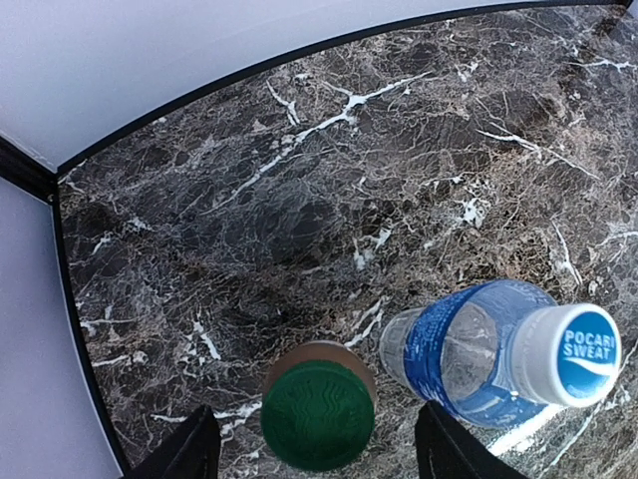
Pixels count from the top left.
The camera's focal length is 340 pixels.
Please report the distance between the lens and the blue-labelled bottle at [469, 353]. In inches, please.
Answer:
Around 4.3 inches
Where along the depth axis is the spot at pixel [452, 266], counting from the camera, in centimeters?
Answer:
Around 28.2 centimeters
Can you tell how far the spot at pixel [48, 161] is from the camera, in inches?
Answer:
Around 13.5 inches
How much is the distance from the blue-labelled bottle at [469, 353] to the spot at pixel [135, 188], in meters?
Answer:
Around 0.336 meters
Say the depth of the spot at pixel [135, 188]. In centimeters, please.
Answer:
Around 32.3 centimeters
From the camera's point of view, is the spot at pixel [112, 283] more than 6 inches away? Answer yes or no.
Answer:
Yes
